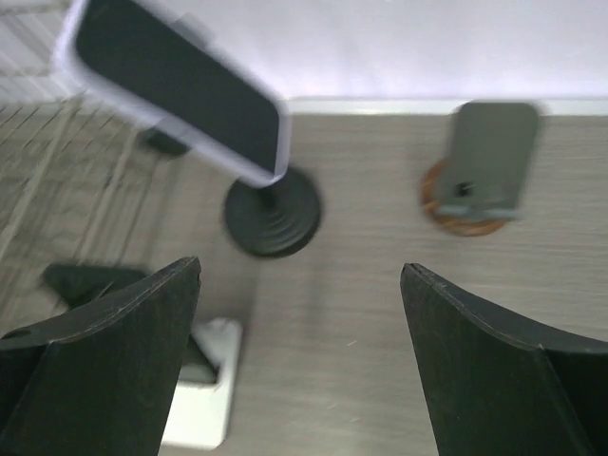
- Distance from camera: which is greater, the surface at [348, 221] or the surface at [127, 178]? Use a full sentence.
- Seen from the camera, of the surface at [348, 221] and the surface at [127, 178] the further one is the surface at [127, 178].
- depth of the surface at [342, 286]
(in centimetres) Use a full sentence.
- The surface at [342, 286] is at a depth of 36.6 centimeters.
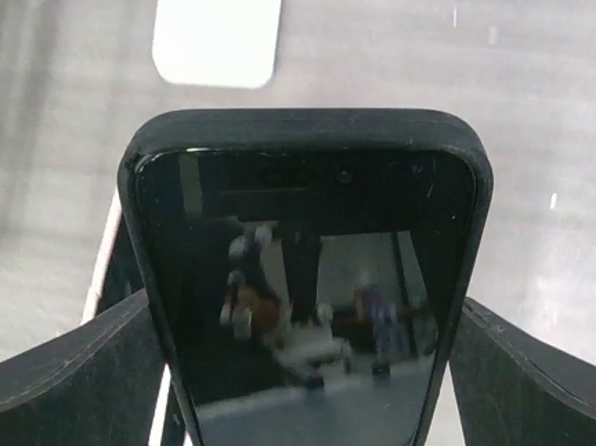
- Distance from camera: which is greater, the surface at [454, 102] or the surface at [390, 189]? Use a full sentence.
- Seen from the camera, of the surface at [454, 102] and the surface at [390, 189] the further one is the surface at [454, 102].
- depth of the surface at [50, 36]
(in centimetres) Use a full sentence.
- The surface at [50, 36] is at a depth of 32.5 centimeters.
